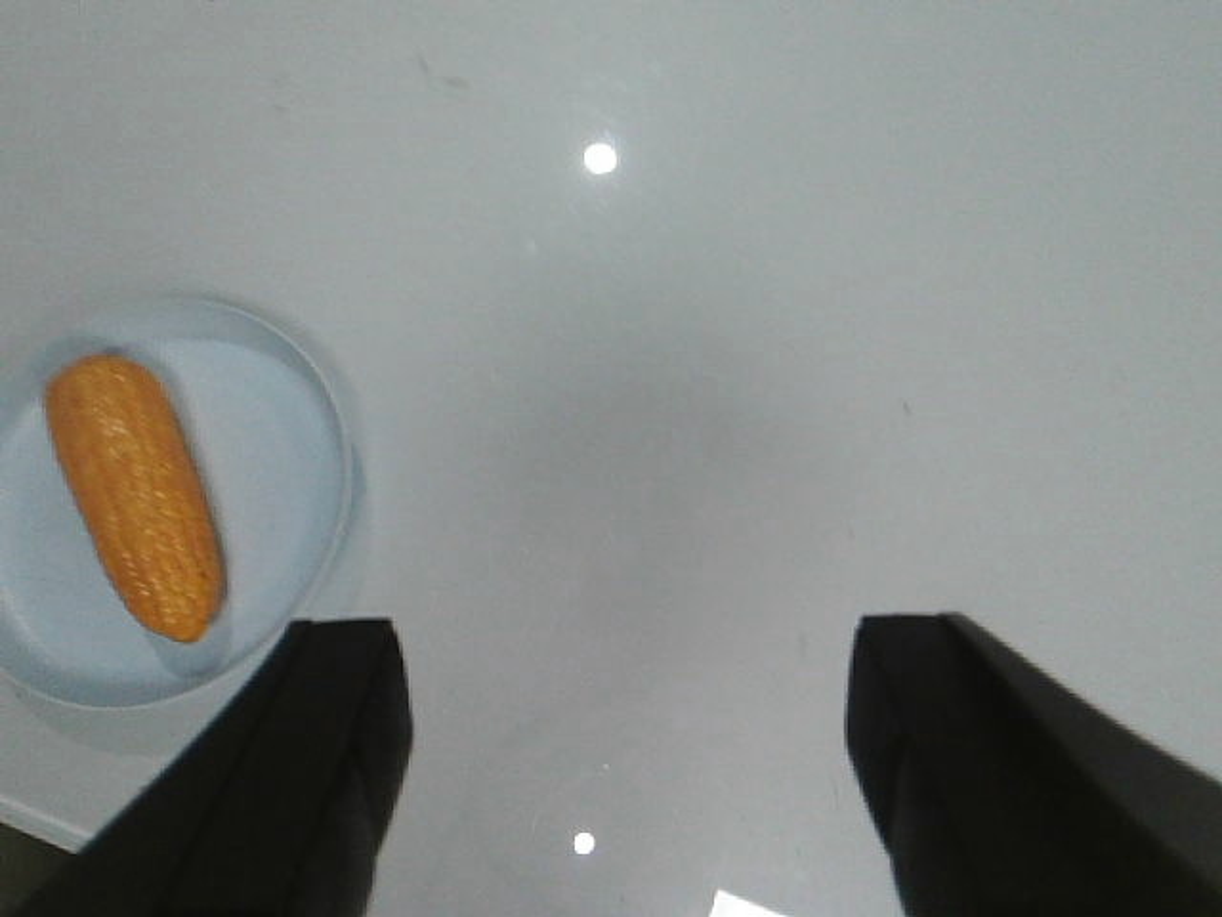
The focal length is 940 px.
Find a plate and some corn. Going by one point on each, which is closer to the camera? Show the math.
Plate: at (252, 400), depth ≈ 44.1 cm
Corn: at (121, 447), depth ≈ 39.9 cm
Comparison: 39.9 < 44.1
Answer: corn
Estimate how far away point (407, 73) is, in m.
0.478
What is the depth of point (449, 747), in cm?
40.1
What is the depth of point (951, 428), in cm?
41.7
